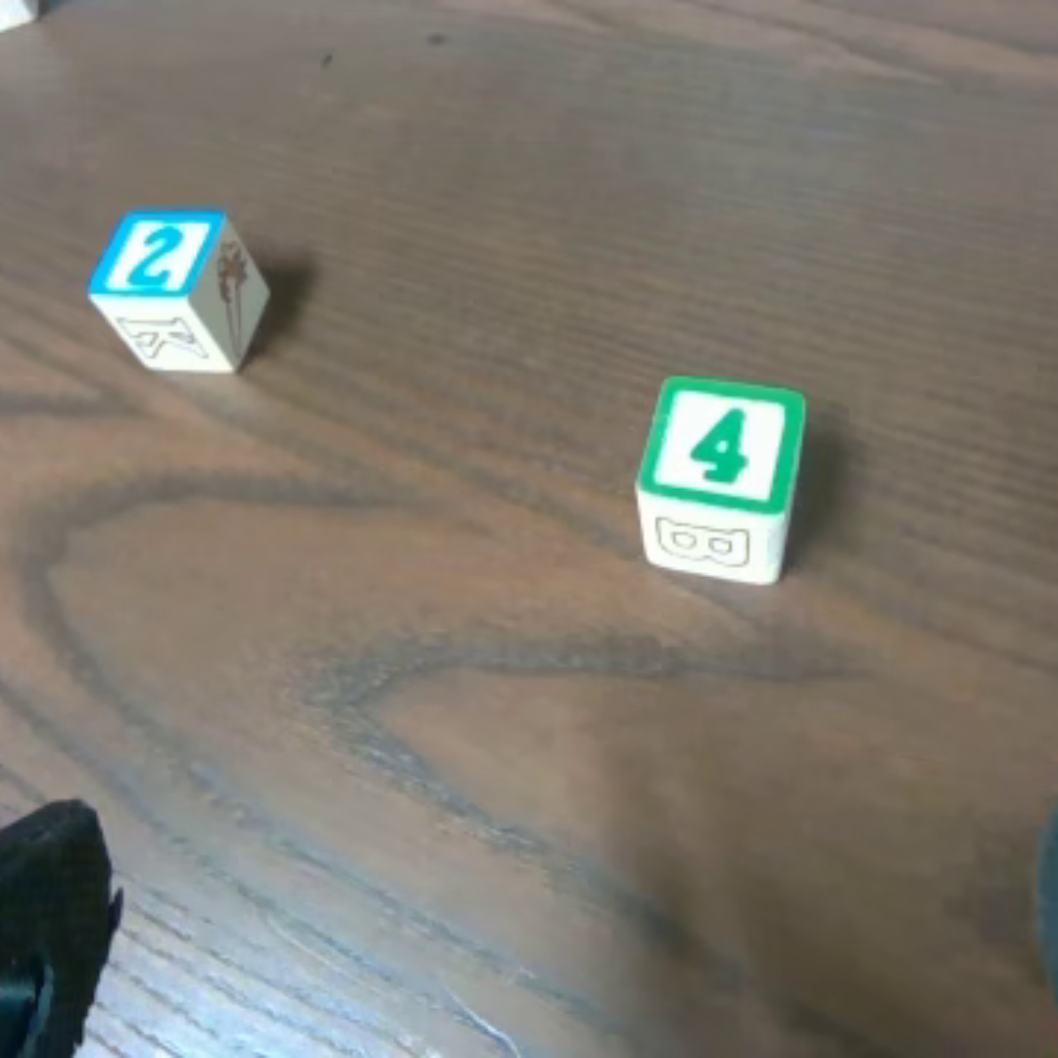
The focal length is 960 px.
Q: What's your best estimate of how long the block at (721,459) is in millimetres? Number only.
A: 41
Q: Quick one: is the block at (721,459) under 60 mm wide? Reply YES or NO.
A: YES
